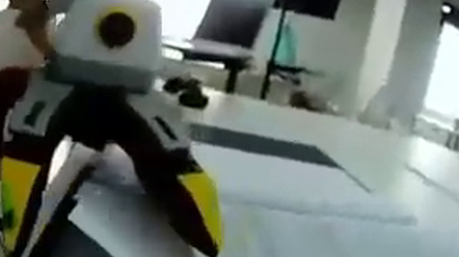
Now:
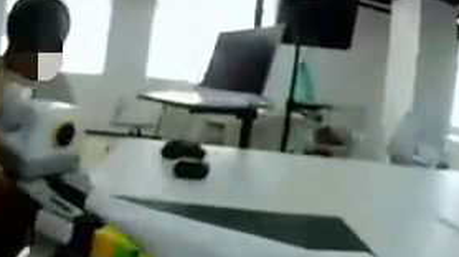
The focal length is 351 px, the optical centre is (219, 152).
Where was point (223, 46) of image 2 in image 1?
[218, 2]
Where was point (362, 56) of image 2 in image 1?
[344, 28]
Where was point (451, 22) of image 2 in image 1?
[436, 8]
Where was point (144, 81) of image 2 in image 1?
hidden
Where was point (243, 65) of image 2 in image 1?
[236, 21]
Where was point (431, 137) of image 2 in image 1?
[404, 113]
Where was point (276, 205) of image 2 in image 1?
[265, 131]
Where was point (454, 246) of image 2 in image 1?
[411, 180]
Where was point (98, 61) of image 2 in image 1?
hidden
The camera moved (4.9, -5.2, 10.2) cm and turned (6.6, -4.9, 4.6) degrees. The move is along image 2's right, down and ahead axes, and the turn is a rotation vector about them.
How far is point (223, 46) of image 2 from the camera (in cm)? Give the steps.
Same point in image 1: (218, 2)
Lens distortion: too large to triangulate
Depth ≈ 118.0 cm
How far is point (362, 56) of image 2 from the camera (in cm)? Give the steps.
Same point in image 1: (344, 28)
Lens distortion: too large to triangulate
Depth ≈ 464.8 cm
